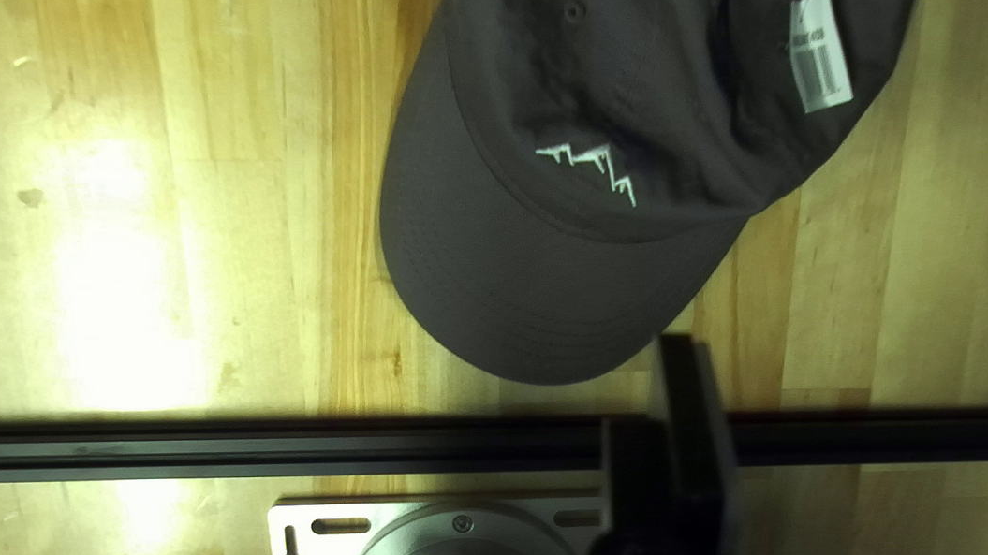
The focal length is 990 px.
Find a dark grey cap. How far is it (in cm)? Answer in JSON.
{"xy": [609, 128], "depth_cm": 37.9}
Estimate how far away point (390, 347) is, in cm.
46.5
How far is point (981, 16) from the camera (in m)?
0.43
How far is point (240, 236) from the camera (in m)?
0.44
